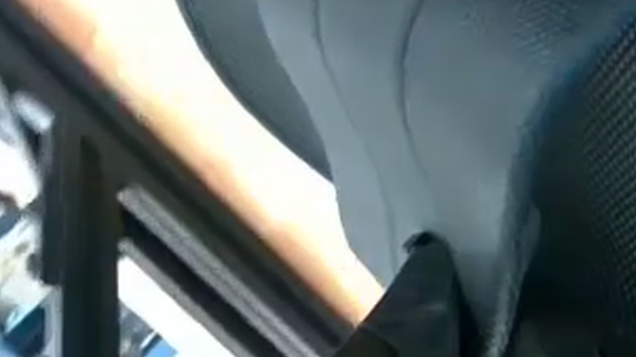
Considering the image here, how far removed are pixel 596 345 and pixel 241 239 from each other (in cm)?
22.0

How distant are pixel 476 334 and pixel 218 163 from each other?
0.191 m

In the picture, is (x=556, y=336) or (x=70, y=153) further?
(x=70, y=153)

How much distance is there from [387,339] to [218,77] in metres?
0.147

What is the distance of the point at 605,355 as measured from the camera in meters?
0.065

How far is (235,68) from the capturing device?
19.8 centimetres

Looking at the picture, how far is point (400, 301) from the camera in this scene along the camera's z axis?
0.080 m

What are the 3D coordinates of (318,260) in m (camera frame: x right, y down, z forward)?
(0.001, 0.032, 0.271)

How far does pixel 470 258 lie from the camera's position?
92 mm

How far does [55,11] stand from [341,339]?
6.69 inches

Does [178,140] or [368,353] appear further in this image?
[178,140]

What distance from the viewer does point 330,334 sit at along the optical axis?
292 millimetres

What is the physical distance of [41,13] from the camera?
253mm

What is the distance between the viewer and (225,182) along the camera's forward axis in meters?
0.270

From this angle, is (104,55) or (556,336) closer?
(556,336)

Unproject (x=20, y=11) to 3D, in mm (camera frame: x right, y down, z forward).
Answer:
(-108, -61, 258)

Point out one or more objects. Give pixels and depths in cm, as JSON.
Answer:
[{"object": "black slide", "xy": [501, 260], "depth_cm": 8.4}]

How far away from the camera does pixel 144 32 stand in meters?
0.229
